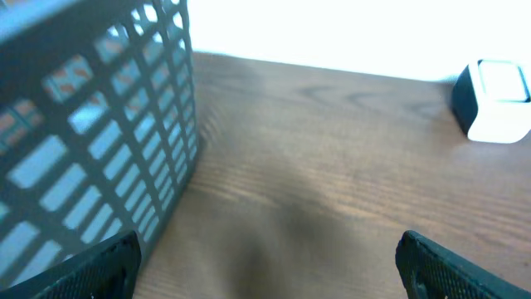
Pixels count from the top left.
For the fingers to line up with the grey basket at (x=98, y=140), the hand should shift 10.1 centimeters left.
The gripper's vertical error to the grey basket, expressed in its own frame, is 0.6 centimeters up.
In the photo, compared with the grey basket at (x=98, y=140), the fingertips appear lower.
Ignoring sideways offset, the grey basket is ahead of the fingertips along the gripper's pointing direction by 7.6 centimeters.
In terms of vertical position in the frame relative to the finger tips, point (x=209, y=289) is further down.
